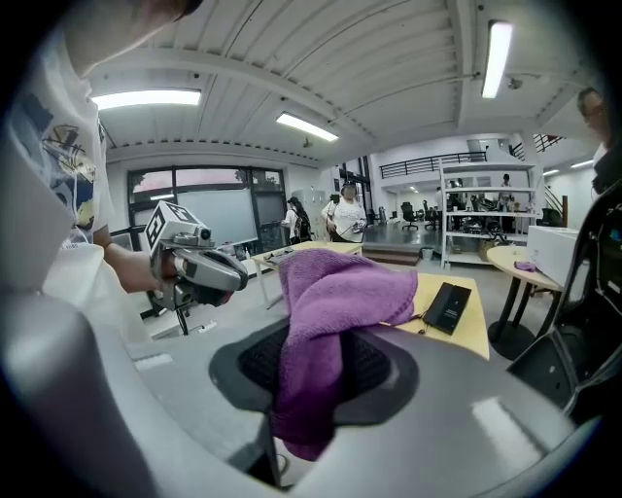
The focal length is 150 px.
Question: Work out how much farther the surface at (381,155) lies from the camera than the surface at (246,207) does.
A: 5.72 m
B: 8.89 m
C: 3.68 m
Answer: C

Question: Given 4 m, is the surface at (238,164) nearer the camera than that?
A: No
B: Yes
Answer: B

Question: How far would I have to move to get from the surface at (409,207) to the surface at (381,155) in a straight line?
A: 3.96 m
B: 1.45 m
C: 2.40 m
D: 0.88 m
Answer: A

Question: Find the depth of the surface at (409,207).
A: 2.55 m
B: 4.99 m
Answer: B

Question: How much more distant from the viewpoint is the surface at (201,217) than the surface at (338,123)?
A: 0.53 m
B: 0.30 m
C: 0.93 m
D: 0.17 m
Answer: A

